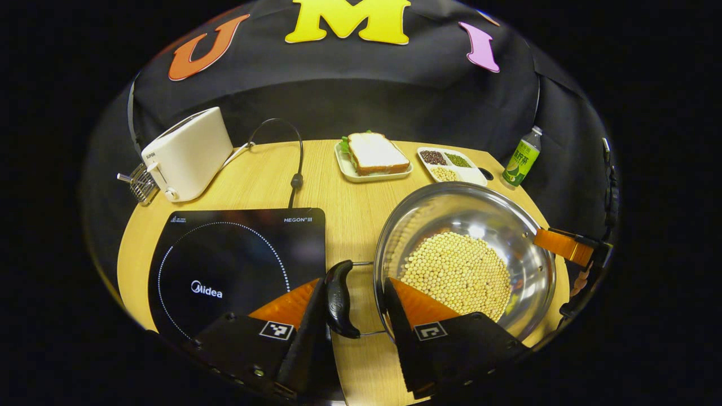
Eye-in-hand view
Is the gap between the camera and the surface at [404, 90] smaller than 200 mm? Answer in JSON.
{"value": false}
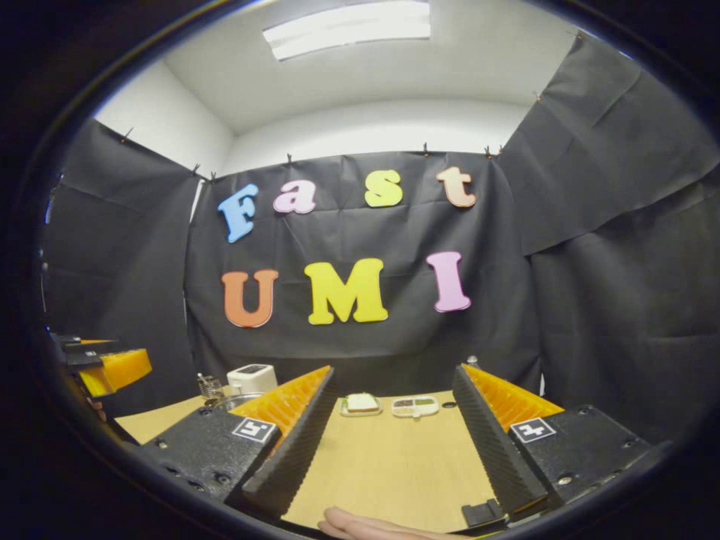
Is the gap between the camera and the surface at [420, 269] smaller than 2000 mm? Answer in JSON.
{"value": true}
